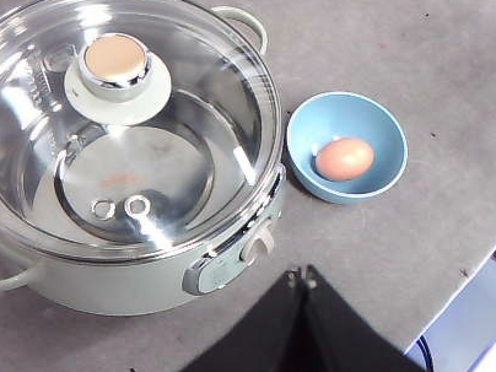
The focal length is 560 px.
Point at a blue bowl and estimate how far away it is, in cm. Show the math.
Location: (332, 116)
Endpoints: (291, 159), (402, 132)
Size in the image = sqrt((402 - 291)^2 + (159 - 132)^2) = 114 px
Actual size: about 11.3 cm
Depth = focal length * actual size / size in the image = 560 * 11.3 / 114 = 55.5 cm
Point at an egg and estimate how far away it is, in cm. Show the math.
Location: (343, 158)
Endpoints: (316, 159), (373, 159)
Size in the image = 373 - 316 = 57 px
Actual size: about 5.7 cm
Depth = focal length * actual size / size in the image = 560 * 5.7 / 57 = 56.0 cm
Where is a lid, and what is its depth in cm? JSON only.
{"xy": [111, 120], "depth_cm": 38.6}
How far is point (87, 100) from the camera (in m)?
0.382
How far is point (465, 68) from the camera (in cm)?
68.4
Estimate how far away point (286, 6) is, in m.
0.686
